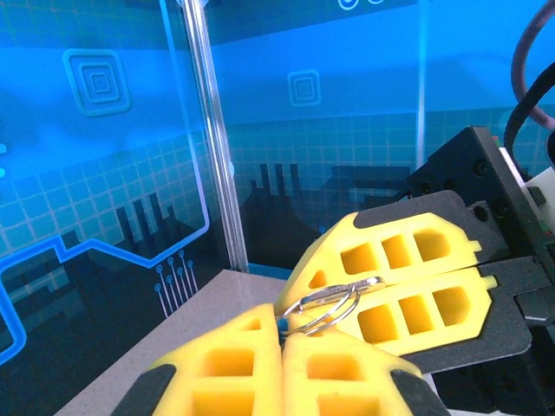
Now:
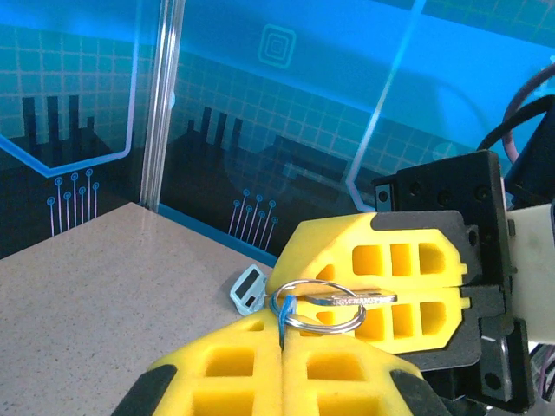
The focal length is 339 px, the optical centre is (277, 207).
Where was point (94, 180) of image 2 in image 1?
[187, 259]
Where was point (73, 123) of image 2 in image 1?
[157, 216]
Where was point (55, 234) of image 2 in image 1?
[168, 315]
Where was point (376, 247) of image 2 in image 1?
[365, 244]
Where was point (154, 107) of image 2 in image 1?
[218, 179]
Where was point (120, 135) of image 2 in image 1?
[197, 213]
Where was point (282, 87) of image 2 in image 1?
[321, 121]
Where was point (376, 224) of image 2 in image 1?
[360, 222]
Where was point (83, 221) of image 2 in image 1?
[188, 297]
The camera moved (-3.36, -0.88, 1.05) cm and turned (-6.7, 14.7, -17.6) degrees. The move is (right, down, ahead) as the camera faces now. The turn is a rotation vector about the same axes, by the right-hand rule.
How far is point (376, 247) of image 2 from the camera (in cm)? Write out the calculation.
Match in image 1: (365, 244)
Lens distortion: small
With the camera's turn undone = (365, 244) rotated by (6.7, -14.7, 17.6) degrees = (268, 215)
Shift in x = 268 − 376 = -108 px
Pixels from centre = 268 − 277 = -9 px
Depth = (focal length × move right − pixels from centre × move ahead) / shift = (339 × (-3.36) − (-9) × 1.05) / (-108) = (-1139.04 − (-9.45)) / (-108) = -1129.59 / (-108) = 10.5 cm
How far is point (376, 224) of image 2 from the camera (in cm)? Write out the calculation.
Match in image 1: (360, 222)
Lens distortion: small
With the camera's turn undone = (360, 222) rotated by (6.7, -14.7, 17.6) degrees = (270, 193)
Shift in x = 270 − 376 = -106 px
Pixels from centre = 270 − 277 = -7 px
Depth = (focal length × move right − pixels from centre × move ahead) / shift = (339 × (-3.36) − (-7) × 1.05) / (-106) = (-1139.04 − (-7.35)) / (-106) = -1131.69 / (-106) = 10.7 cm
